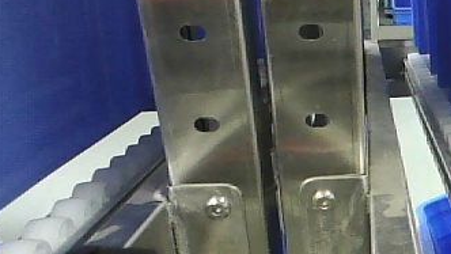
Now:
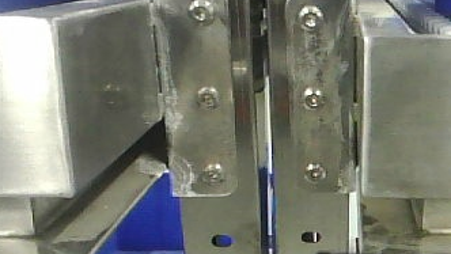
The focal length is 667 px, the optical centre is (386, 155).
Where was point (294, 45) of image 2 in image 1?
[309, 225]
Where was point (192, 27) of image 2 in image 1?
[209, 222]
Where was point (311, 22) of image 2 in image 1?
[325, 204]
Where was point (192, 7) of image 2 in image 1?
[208, 204]
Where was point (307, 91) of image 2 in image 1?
out of view
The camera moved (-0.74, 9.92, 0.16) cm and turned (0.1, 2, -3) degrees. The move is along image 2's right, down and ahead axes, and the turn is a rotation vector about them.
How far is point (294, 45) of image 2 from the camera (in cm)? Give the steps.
In image 1: (309, 225)
Lens distortion: small
Corrected for the turn = (309, 225) rotated by (-0.1, -2, 3) degrees = (282, 222)
Parallax in y = 222 - 45 = 177 px
Pixels from centre = 222 - 155 = 67 px
Depth = (focal length × move down - pixels from centre × move ahead) / parallax = (667 × 9.92 - 67 × 0.16) / 177 = (6616.64 - 10.72) / 177 = 6605.92 / 177 = 37.3 cm
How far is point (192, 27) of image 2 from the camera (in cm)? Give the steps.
In image 1: (209, 222)
Lens distortion: small
Corrected for the turn = (209, 222) rotated by (-0.1, -2, 3) degrees = (180, 214)
Parallax in y = 214 - 27 = 187 px
Pixels from centre = 214 - 155 = 59 px
Depth = (focal length × move down - pixels from centre × move ahead) / parallax = (667 × 9.92 - 59 × 0.16) / 187 = (6616.64 - 9.44) / 187 = 6607.2 / 187 = 35.3 cm
